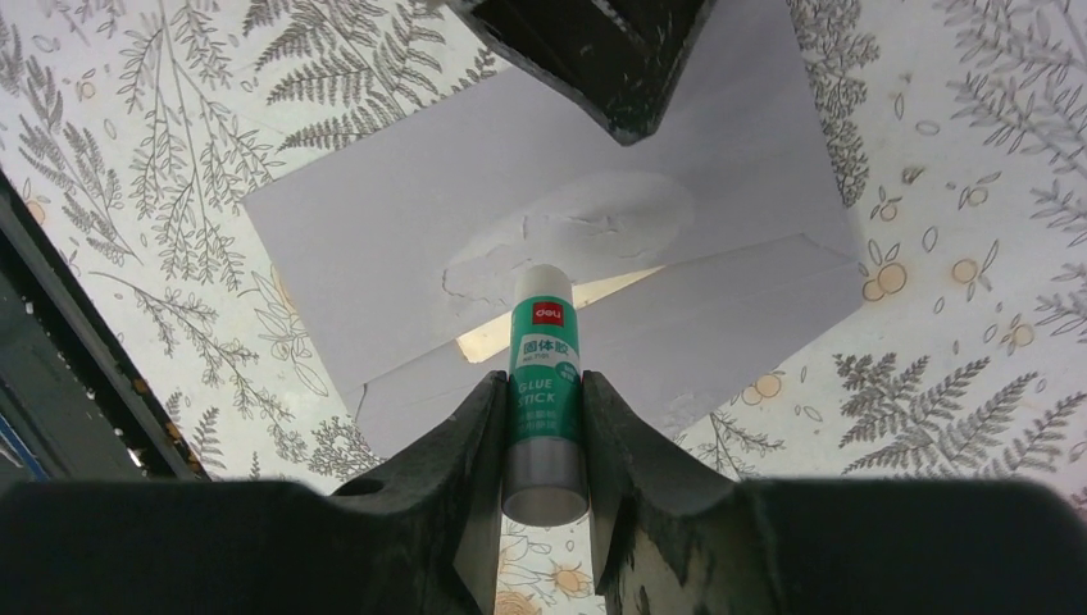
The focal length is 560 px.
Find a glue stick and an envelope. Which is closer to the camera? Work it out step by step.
Glue stick: at (545, 493), depth ≈ 11.6 cm
Envelope: at (492, 188), depth ≈ 21.5 cm
Depths: 11.6 < 21.5
Answer: glue stick
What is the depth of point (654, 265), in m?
0.214
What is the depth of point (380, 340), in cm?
24.0
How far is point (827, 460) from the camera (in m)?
0.228
